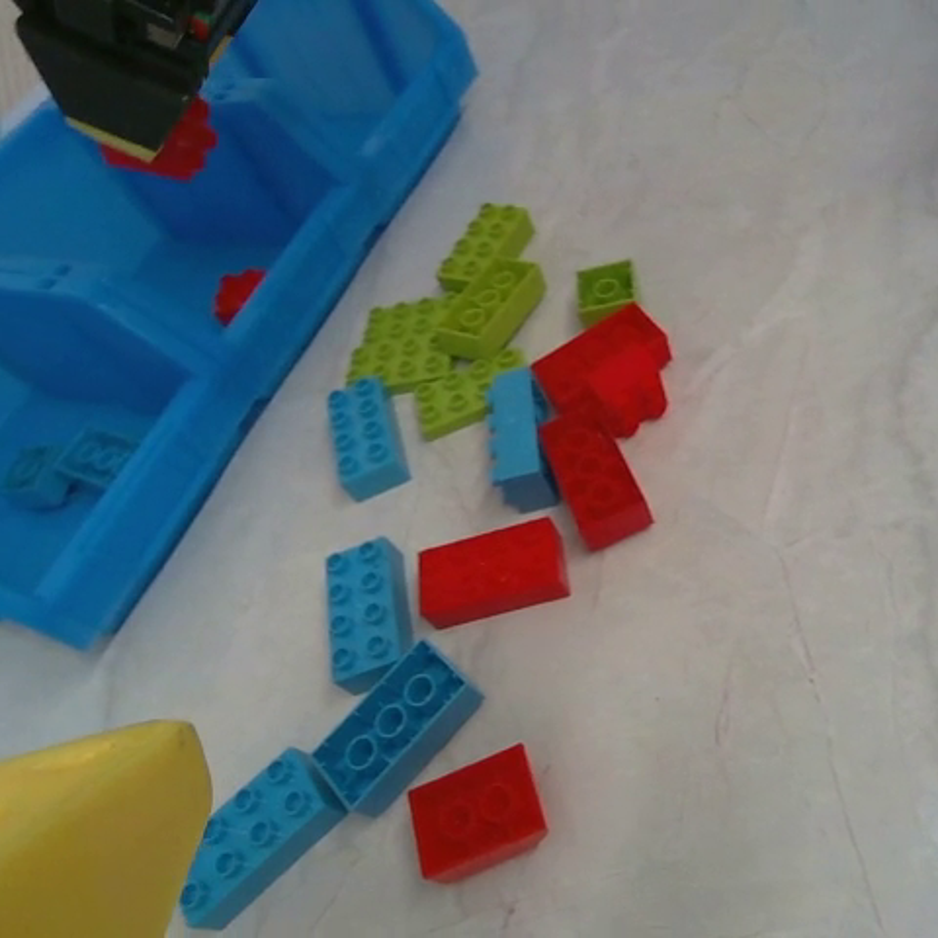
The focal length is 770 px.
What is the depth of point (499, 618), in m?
0.340
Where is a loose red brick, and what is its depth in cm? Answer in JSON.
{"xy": [477, 811], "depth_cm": 27.6}
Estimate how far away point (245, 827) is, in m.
0.297
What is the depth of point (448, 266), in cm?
45.0
